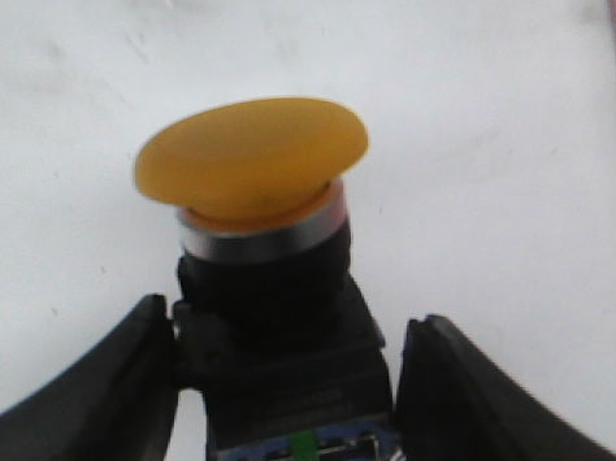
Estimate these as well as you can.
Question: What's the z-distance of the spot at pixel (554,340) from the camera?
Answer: 26 cm

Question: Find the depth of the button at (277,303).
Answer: 11 cm

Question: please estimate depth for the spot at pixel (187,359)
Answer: 11 cm

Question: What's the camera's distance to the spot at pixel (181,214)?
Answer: 11 cm

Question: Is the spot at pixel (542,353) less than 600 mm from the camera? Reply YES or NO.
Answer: YES

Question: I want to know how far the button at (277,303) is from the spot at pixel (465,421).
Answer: 3 cm

